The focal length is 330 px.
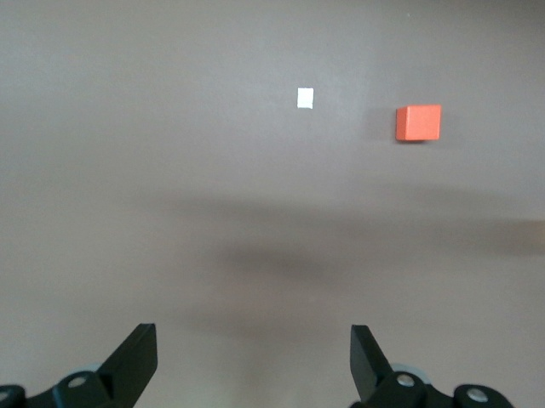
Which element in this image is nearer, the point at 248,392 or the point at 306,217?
the point at 306,217

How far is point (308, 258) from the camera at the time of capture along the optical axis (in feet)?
1.901

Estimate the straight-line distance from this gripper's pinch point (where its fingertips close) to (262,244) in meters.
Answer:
0.414

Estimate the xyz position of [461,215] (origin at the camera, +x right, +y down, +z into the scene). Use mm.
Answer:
(312, 13, 550)

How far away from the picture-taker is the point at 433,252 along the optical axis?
566 mm

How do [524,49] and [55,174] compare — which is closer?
[524,49]

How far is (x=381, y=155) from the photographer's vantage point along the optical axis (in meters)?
0.537

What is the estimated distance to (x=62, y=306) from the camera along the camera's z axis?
623mm

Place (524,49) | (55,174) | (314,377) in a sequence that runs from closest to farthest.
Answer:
(524,49) < (55,174) < (314,377)

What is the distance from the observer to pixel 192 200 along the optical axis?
56.8cm

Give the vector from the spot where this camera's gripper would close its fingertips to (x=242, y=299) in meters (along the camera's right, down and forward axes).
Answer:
(-0.050, 0.106, 0.438)

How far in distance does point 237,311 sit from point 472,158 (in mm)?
481

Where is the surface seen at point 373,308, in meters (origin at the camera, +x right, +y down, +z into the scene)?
(0.177, 0.181, 0.592)

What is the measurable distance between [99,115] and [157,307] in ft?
1.164

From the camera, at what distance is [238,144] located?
1.786 ft

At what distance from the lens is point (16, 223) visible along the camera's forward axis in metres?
0.592

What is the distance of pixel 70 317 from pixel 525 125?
2.841 feet

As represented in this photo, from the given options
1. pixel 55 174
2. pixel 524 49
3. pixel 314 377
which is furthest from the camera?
pixel 314 377

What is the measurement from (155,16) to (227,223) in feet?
1.144

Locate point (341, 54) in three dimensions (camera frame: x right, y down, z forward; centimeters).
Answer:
(10.3, -23.7, 50.8)

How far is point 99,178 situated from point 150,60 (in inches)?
8.51

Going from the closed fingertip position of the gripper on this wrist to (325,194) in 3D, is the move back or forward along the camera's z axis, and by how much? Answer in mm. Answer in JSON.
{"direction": "forward", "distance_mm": 390}

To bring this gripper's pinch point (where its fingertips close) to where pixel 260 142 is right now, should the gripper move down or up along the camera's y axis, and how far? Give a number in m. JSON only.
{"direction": "up", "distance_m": 0.170}

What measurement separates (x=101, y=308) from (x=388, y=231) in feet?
1.790

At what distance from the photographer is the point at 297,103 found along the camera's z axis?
526 mm

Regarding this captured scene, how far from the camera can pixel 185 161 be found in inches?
21.82
